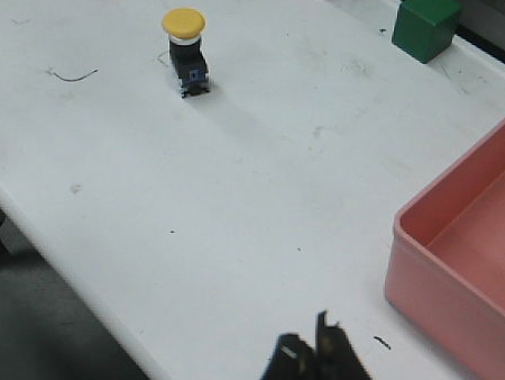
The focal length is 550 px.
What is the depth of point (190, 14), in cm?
50.3
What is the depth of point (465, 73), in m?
0.596
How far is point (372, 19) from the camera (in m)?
0.637
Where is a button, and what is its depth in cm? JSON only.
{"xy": [185, 51], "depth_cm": 50.8}
